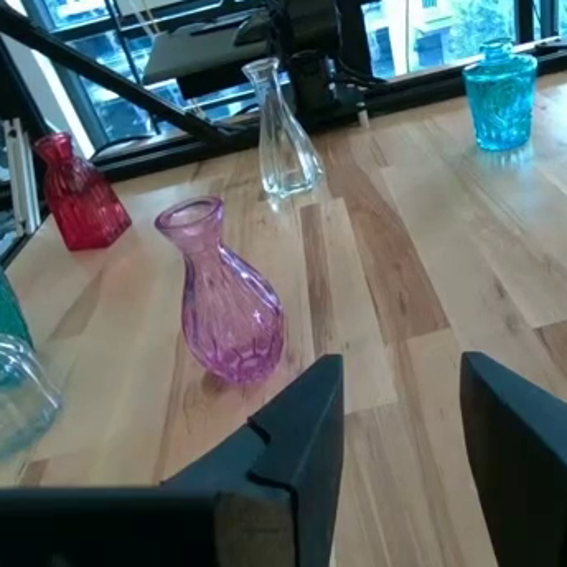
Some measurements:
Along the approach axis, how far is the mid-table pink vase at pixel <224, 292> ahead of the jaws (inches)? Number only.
7.3
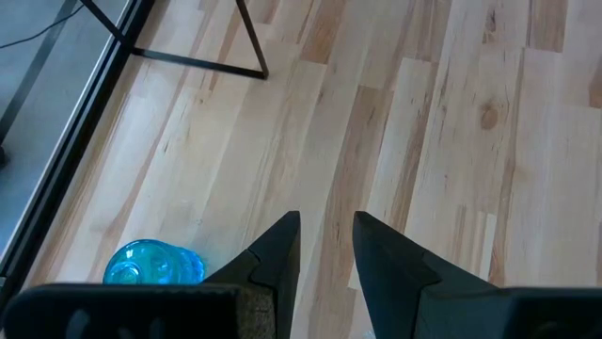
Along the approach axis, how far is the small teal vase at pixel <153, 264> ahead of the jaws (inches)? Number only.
4.9
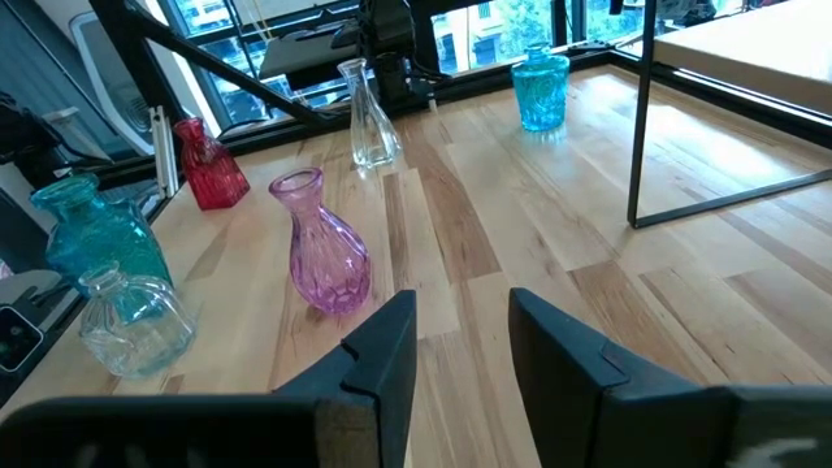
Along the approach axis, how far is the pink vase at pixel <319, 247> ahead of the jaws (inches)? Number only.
7.2
